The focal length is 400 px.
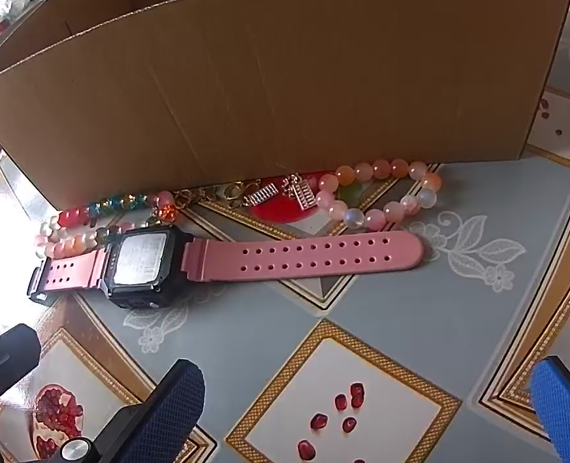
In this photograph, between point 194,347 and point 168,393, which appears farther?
point 194,347

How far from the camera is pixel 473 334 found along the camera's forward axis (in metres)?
0.16

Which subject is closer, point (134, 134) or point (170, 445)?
point (170, 445)

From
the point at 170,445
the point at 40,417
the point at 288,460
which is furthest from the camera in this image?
the point at 40,417

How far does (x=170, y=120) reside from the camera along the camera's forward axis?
0.19 metres

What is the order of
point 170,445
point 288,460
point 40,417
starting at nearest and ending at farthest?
point 170,445, point 288,460, point 40,417

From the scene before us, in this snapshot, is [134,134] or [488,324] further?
[134,134]

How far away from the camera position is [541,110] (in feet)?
0.71

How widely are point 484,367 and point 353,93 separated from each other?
0.437 feet

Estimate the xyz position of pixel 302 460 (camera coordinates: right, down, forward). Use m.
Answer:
(0.004, 0.092, 0.145)

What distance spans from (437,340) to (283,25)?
0.477 feet

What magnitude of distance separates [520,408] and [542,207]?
10.7cm

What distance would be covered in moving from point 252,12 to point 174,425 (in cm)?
14.3

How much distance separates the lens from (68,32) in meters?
0.22

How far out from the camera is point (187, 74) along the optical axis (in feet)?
0.55

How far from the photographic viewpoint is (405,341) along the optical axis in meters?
0.16

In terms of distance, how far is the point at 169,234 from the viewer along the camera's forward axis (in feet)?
0.67

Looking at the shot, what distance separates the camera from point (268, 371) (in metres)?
0.17

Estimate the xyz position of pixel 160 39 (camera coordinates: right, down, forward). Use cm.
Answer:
(-5.5, -7.9, 15.1)

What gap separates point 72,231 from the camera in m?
0.24

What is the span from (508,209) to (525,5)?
0.10m

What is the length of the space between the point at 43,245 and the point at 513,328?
280mm

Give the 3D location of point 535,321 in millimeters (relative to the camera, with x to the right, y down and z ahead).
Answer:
(110, 40, 150)
